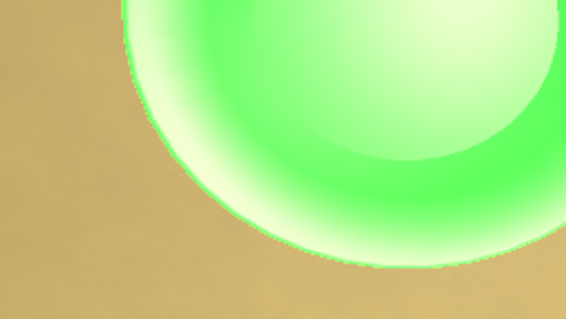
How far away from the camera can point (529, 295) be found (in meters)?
0.420

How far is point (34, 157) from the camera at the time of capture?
41.0 cm

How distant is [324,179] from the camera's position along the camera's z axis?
0.384m

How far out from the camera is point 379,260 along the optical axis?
38.8 cm

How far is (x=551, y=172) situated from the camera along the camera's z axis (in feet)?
1.180

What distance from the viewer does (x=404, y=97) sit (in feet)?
1.188

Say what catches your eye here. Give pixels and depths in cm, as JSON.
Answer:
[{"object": "plate", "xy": [406, 14], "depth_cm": 34.1}]

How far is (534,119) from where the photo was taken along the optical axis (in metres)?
0.357
